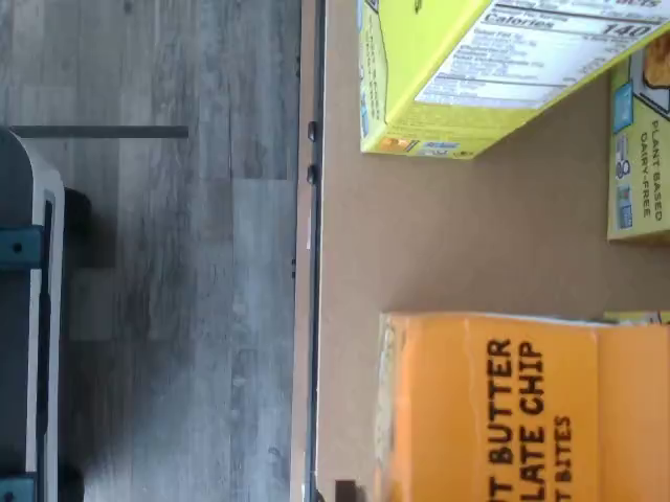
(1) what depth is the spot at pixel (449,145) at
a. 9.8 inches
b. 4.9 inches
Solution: a.
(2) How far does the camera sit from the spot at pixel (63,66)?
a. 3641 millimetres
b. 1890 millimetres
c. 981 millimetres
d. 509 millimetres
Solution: c.
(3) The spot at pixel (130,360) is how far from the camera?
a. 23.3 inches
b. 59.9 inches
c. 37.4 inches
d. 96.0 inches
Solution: c.
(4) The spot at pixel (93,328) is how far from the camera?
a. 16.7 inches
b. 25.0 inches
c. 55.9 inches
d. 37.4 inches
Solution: d.
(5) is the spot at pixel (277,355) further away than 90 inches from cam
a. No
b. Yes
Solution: a.
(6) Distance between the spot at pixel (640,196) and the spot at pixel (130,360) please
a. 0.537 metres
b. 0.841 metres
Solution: b.
